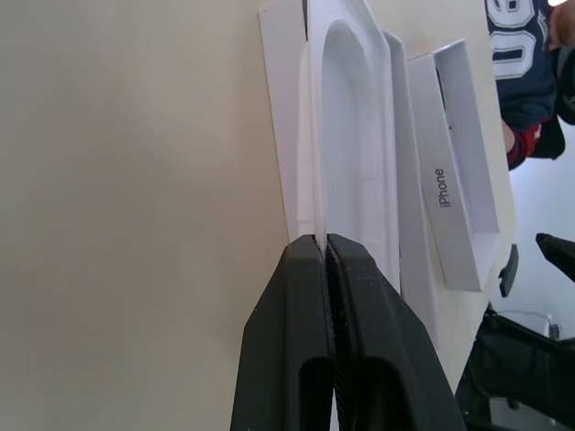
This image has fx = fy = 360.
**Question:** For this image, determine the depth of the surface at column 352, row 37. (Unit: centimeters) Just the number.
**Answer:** 14.9

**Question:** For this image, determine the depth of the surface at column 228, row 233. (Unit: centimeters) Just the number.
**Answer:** 13.5

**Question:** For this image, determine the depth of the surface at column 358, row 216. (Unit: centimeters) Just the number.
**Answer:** 16.0

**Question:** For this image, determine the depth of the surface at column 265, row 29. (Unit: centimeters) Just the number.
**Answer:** 14.8

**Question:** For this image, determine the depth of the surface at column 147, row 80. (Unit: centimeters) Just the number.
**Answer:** 11.4

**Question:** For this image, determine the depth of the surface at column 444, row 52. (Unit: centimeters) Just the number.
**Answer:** 29.6

